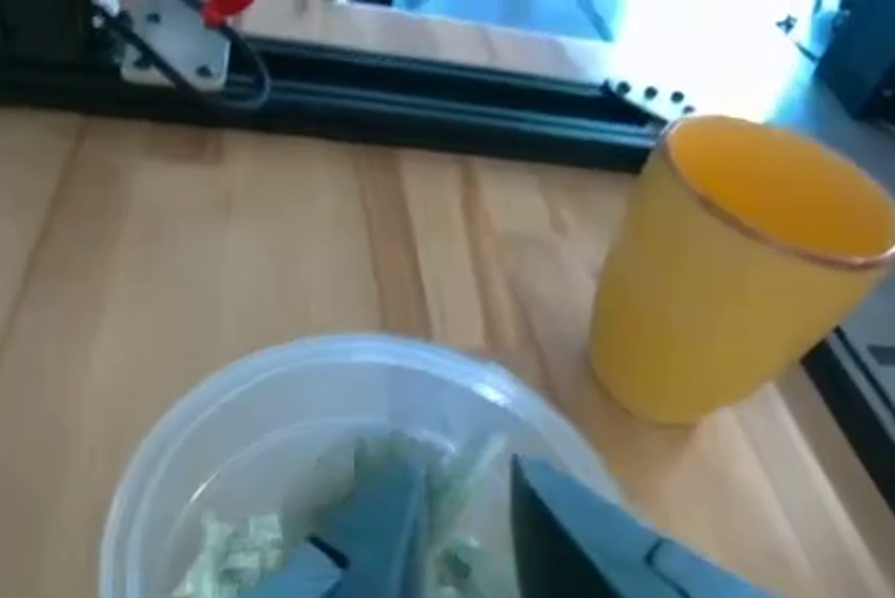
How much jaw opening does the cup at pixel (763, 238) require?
In reality, the cup at pixel (763, 238) is 8.0 centimeters wide.
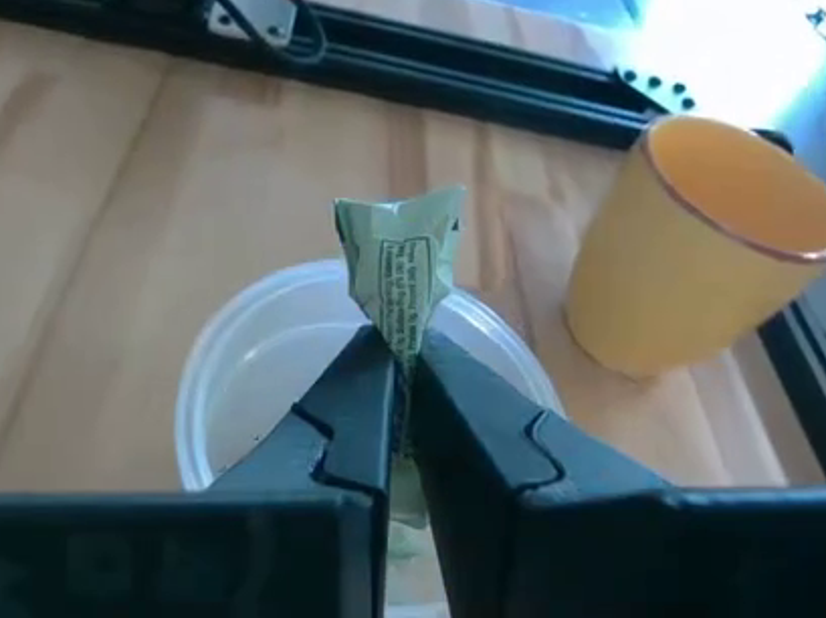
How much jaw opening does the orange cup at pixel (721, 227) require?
In reality, the orange cup at pixel (721, 227) is 8.0 centimeters wide.
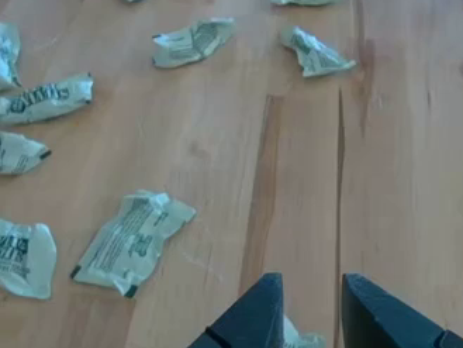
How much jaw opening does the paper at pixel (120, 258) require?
In reality, the paper at pixel (120, 258) is 3.0 centimeters wide.
